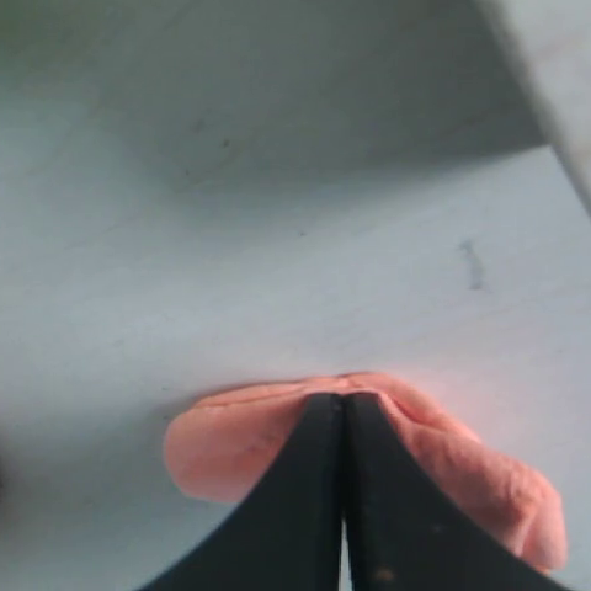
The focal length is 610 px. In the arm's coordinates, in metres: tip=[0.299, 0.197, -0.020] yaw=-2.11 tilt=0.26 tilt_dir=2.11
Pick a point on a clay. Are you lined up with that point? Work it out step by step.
Clay: pixel (222, 447)
Where the gripper would land: (344, 441)
Error right in the picture ≈ -0.022 m
Error up in the picture ≈ 0.006 m
Picture right, in the arm's axes = (cos(yaw), sin(yaw)) = (cos(-2.11), sin(-2.11)) = (-0.513, -0.858)
Picture up, in the arm's axes = (-sin(yaw), cos(yaw)) = (0.858, -0.513)
Move = error right × picture right + error up × picture up = -0.022 × (-0.513, -0.858) + 0.006 × (0.858, -0.513) = (0.016, 0.016) m
New position = tip + move = (0.299, 0.197) + (0.016, 0.016) = (0.315, 0.213) m
Distance to move = √(0.016² + 0.016²) = 0.023 m
Lined up (within 0.02 m)? 0.023 ≥ 0.02, so no
